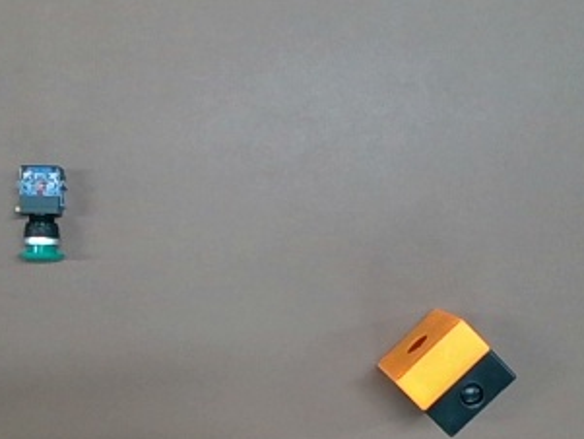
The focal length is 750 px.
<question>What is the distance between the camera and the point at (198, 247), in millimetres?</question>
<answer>649 millimetres</answer>
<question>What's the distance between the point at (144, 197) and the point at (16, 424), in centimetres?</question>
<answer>23.3 centimetres</answer>
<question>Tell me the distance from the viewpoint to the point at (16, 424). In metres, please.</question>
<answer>0.632 metres</answer>
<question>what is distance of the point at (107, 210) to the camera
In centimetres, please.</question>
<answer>64.1 centimetres</answer>
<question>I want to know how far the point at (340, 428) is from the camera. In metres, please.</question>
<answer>0.662 metres</answer>
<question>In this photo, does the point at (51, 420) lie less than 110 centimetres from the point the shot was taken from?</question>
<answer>yes</answer>
